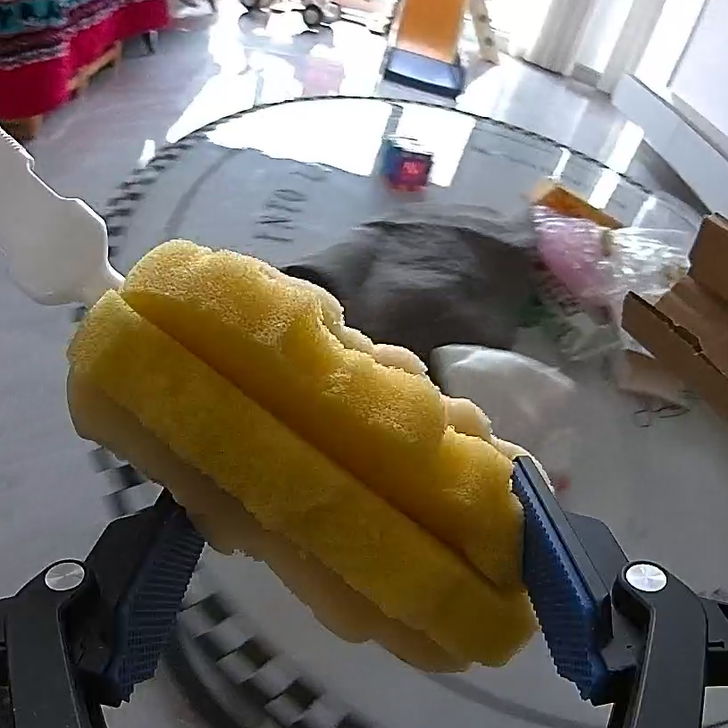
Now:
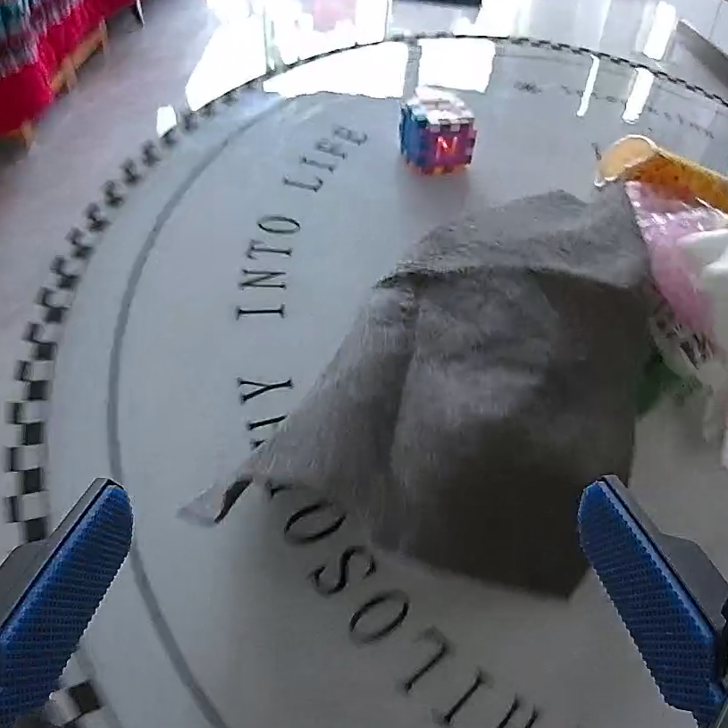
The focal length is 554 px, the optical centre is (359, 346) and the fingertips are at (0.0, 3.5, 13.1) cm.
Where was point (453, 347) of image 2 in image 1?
[404, 258]
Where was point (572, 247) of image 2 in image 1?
[488, 225]
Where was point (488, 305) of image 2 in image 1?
[428, 242]
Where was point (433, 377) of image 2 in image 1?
[390, 269]
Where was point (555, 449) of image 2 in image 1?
[462, 315]
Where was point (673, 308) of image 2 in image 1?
[553, 273]
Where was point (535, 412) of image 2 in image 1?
[454, 292]
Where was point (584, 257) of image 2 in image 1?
[495, 231]
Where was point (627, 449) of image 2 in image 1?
[511, 337]
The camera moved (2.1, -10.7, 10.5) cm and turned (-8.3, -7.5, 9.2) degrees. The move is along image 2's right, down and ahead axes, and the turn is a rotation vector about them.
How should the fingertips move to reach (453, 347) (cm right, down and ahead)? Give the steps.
Match in image 1: (404, 258)
Lens distortion: small
Without the rotation = (404, 258) rotated by (8.3, 7.5, -9.2) degrees = (459, 158)
Disparity in y = 158 - 347 = -189 px
Pixels from centre = 158 - 346 = -188 px
Depth = (focal length * move down - pixels from centre * move ahead) / disparity = (554 * (-10.7) - (-188) * 10.5) / (-189) = (-5927.8 - (-1974)) / (-189) = -3953.8 / (-189) = 20.9 cm
Right of the camera = (x - centre x) * depth / focal length = (453 - 359) * 20.9 / 554 = 3.5 cm
Down from the camera = (y - centre y) * depth / focal length = (347 - 346) * 20.9 / 554 = 0.0 cm
From the fingertips = (right, down, depth) - fingertips = (3.5, 0.0, 20.9) - (0.0, 3.5, 13.1) = (3.5, -3.5, 7.8) cm
Would closing now pinch that exact spot? no
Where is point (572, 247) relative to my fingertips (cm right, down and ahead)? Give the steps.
Match in image 1: (488, 225)
Lens distortion: significant, but it mostly cancels in the depth
Without the rotation = (488, 225) rotated by (8.3, 7.5, -9.2) degrees = (545, 104)
Disparity in y = 104 - 247 = -143 px
Pixels from centre = 104 - 346 = -242 px
Depth = (focal length * move down - pixels from centre * move ahead) / disparity = (554 * (-10.7) - (-242) * 10.5) / (-143) = (-5927.8 - (-2541)) / (-143) = -3386.8 / (-143) = 23.7 cm
Right of the camera ≈ 9.7 cm
Down from the camera ≈ -4.5 cm
From the fingertips = (right, down, depth) - fingertips = (9.7, -4.5, 23.7) - (0.0, 3.5, 13.1) = (9.7, -8.0, 10.6) cm
Would closing now pinch that exact spot? no
